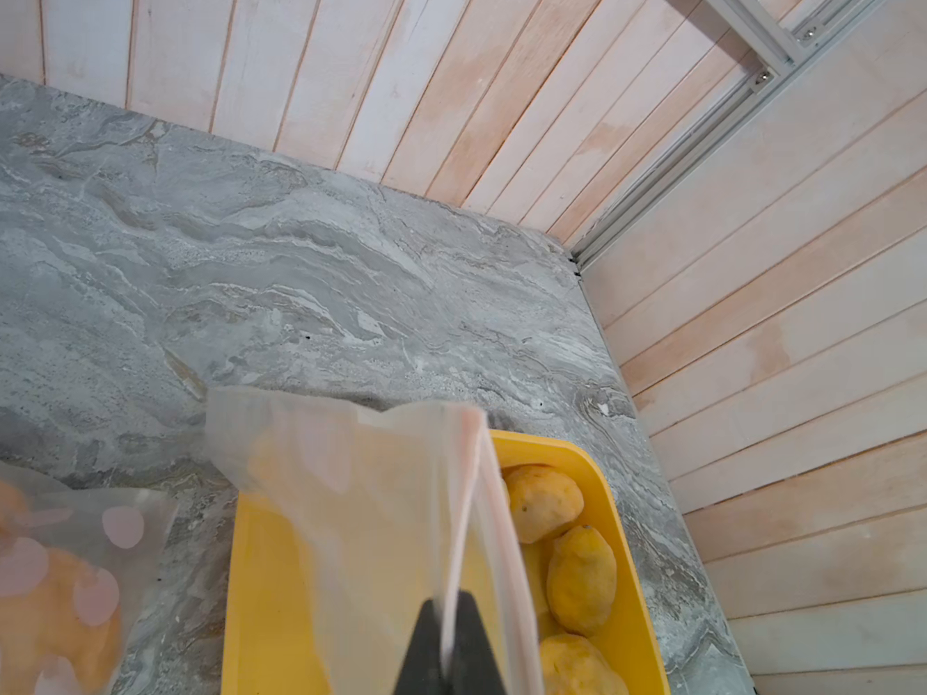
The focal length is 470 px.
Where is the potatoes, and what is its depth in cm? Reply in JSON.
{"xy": [580, 577], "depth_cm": 40.3}
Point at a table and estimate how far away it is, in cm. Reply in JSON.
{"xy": [227, 248], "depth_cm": 44.7}
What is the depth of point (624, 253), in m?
0.794
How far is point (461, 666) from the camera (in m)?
0.073
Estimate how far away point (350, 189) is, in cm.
57.9
